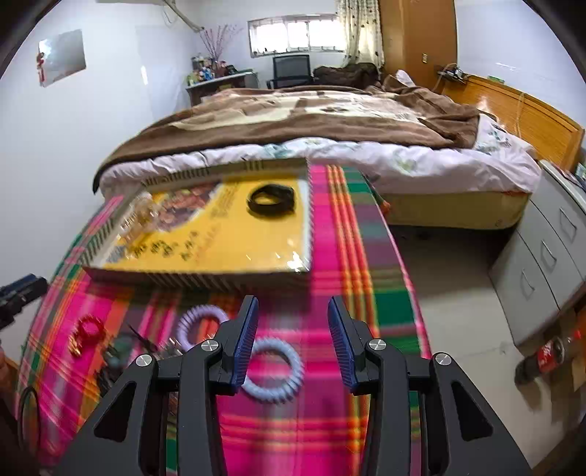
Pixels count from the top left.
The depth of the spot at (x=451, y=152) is 22.1 inches.
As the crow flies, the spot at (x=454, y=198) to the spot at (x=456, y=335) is 18.6 inches.
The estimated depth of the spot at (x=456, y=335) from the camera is 23.3 inches.
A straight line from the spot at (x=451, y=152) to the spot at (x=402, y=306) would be 26.7 inches long.
